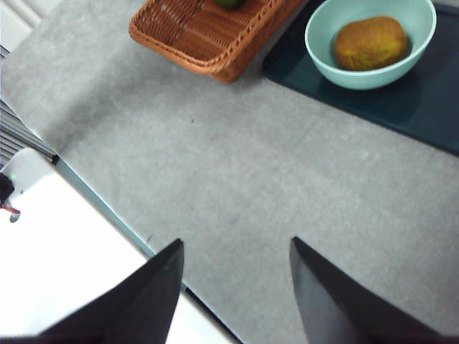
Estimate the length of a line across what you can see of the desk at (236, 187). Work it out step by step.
Actual span ≈ 24.9 cm
Edges: (189, 283), (286, 89)
Span in pixels = sqrt((286 - 189)^2 + (283 - 89)^2) = 217 px
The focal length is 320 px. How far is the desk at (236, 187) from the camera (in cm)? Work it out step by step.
Depth = focal length * actual span / span in pixels = 320 * 24.9 / 217 = 36.7 cm
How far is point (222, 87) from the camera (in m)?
0.43
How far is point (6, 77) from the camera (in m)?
0.62
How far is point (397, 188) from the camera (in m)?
0.30
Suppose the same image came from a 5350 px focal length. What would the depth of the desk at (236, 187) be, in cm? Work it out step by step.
Depth = focal length * actual span / span in pixels = 5350 * 24.9 / 217 = 613.9 cm
